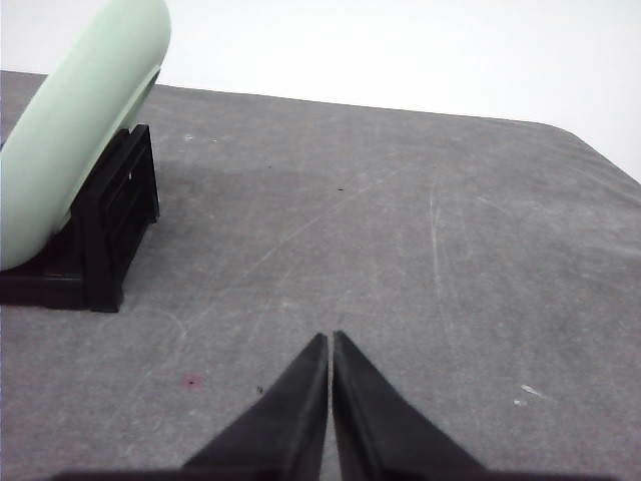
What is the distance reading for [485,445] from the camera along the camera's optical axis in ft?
0.769

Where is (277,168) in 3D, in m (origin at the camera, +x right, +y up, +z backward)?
(-0.055, 0.075, -0.482)

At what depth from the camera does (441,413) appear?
9.74 inches

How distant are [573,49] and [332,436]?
0.680 m

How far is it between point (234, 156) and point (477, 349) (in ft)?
1.065

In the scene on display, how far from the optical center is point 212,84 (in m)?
0.674

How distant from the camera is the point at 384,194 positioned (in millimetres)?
458

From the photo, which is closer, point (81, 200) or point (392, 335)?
point (81, 200)

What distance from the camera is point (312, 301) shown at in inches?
12.31

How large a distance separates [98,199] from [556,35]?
0.669 metres

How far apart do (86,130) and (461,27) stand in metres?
0.589

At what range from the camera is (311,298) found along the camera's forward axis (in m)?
0.315

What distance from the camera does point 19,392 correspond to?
229mm

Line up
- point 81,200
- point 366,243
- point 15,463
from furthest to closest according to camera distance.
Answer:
point 366,243
point 81,200
point 15,463

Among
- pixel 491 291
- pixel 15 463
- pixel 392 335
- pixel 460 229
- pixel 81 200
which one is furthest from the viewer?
pixel 460 229

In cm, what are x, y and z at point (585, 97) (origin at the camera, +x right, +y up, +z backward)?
(39.6, 21.9, -70.4)

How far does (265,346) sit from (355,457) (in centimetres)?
19.7

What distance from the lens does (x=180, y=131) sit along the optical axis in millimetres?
532

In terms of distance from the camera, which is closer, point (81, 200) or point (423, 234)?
point (81, 200)

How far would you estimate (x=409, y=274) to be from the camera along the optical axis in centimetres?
35.1

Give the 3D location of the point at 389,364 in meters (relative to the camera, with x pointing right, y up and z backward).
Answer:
(0.036, -0.075, -0.273)

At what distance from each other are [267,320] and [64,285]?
0.122 meters

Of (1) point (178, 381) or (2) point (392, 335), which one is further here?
(2) point (392, 335)
